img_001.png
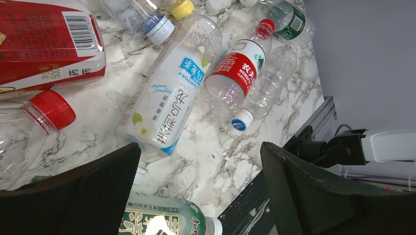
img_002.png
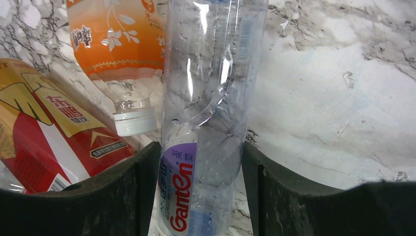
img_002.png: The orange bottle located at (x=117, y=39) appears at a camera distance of one hundred thirty-two millimetres.
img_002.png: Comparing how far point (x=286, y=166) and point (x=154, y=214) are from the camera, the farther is point (x=154, y=214).
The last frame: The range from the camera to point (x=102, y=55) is one hundred thirty-two millimetres.
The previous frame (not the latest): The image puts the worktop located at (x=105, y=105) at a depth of two hundred thirty-two millimetres.
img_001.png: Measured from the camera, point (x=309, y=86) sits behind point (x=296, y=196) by five hundred twenty-five millimetres.
